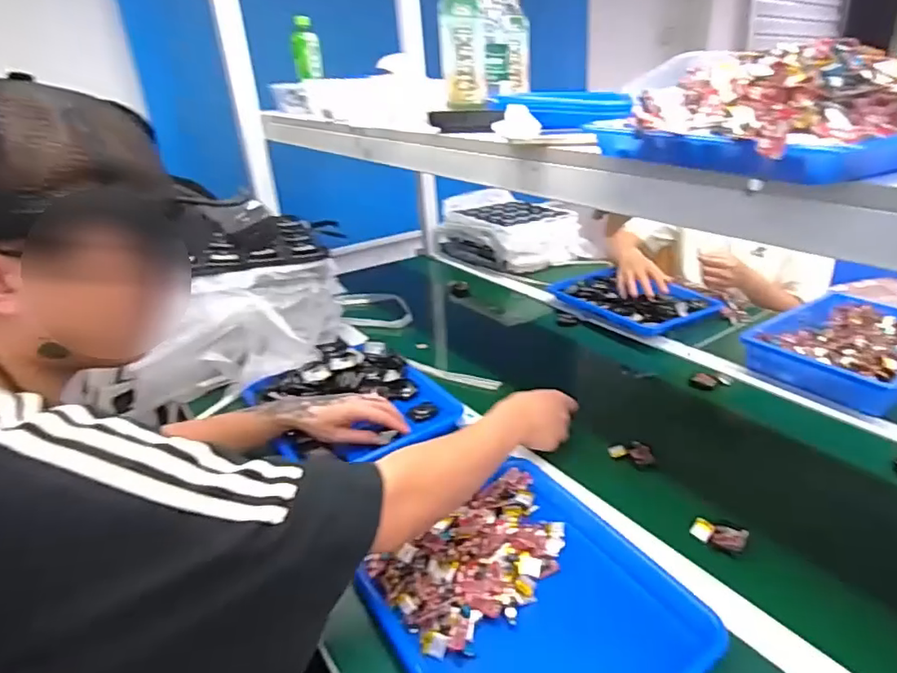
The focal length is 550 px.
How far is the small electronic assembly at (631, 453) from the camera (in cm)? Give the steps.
Opposite edges: (607, 447), (656, 461)
Real span: about 7.0 cm
Span in the image = sqrt((656 - 607)^2 + (461 - 447)^2) = 51 px
Depth = focal length * real span / span in the image = 550 * 7.0 / 51 = 75.5 cm
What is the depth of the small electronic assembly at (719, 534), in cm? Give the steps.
Opposite edges: (689, 527), (747, 544)
Real span: about 6.8 cm
Span in the image = sqrt((747 - 689)^2 + (544 - 527)^2) = 60 px
Depth = focal length * real span / span in the image = 550 * 6.8 / 60 = 62.3 cm
